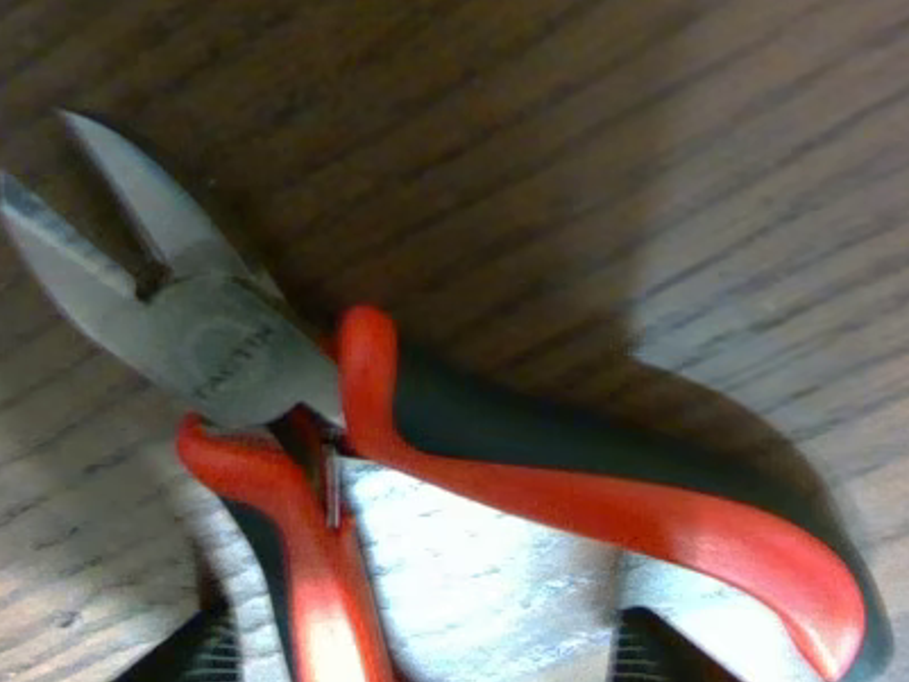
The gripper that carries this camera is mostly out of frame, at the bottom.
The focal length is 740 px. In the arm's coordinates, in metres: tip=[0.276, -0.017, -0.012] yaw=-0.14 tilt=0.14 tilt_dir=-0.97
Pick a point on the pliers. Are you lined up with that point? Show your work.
Pliers: at (295, 397)
Where the gripper would land: (417, 637)
Error right in the picture ≈ -0.011 m
Error up in the picture ≈ 0.045 m
Picture right, in the arm's axes = (cos(yaw), sin(yaw)) = (cos(-0.14), sin(-0.14)) = (0.990, -0.140)
Picture up, in the arm's axes = (-sin(yaw), cos(yaw)) = (0.140, 0.990)
Move = error right · picture right + error up · picture up = -0.011 · (0.990, -0.140) + 0.045 · (0.140, 0.990) = (-0.005, 0.046) m
Target = tip + move = (0.276, -0.017) + (-0.005, 0.046) = (0.271, 0.029) m
Length of the move = √((-0.005)² + 0.046²) = 0.046 m
Lined up (within 0.02 m)? 0.046 ≥ 0.02, so no
